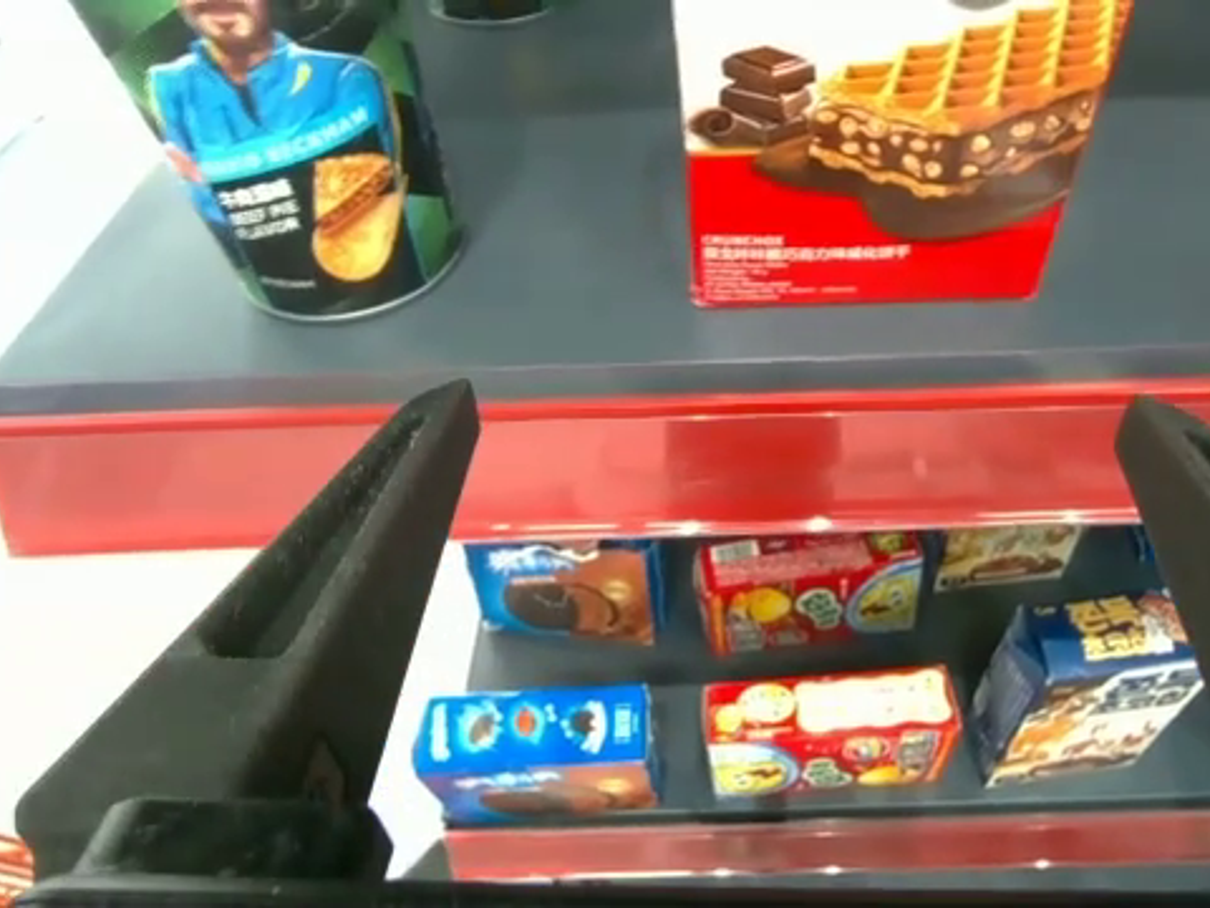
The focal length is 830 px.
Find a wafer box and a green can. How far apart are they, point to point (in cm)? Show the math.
Wafer box: pixel (891, 117), depth: about 18.3 cm
Green can: pixel (273, 87), depth: about 18.4 cm
Gap in the image plane: about 13.9 cm
Depth gap = 18.4 - 18.3 = 0.1 cm
Straight-line distance = sqrt(gap in the image plane^2 + depth gap^2) = sqrt(13.9^2 + 0.1^2) = 13.9 cm
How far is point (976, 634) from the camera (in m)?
0.571
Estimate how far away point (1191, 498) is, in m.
0.106
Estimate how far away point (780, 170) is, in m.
0.194
